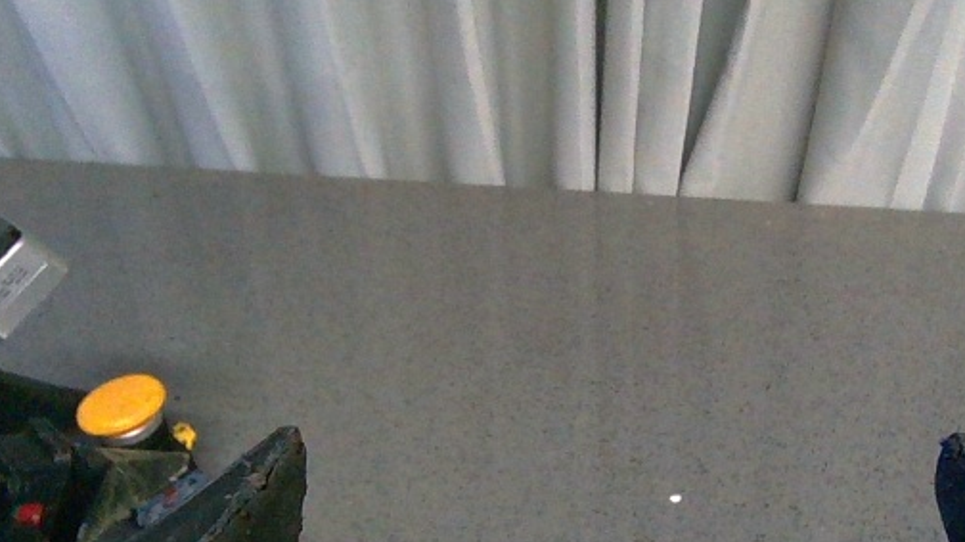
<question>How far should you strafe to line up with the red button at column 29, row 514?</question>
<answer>Left 22.1 centimetres</answer>
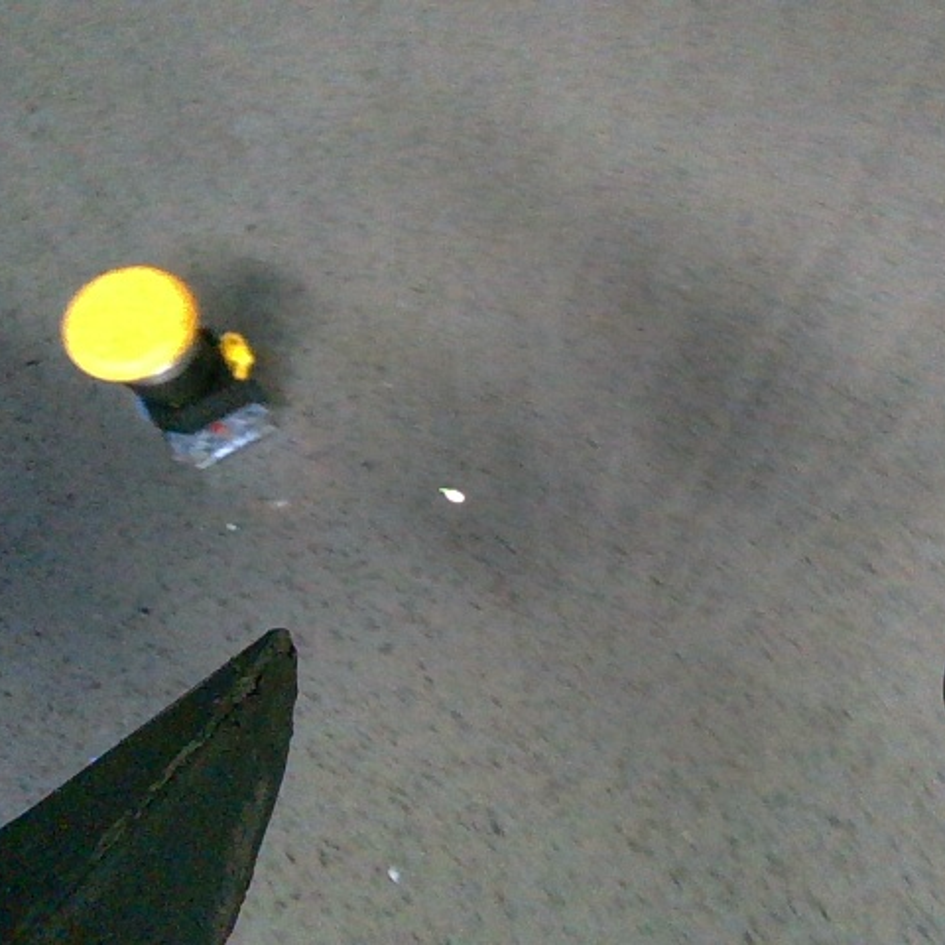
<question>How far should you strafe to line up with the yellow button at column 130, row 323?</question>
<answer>Left 12.4 centimetres</answer>
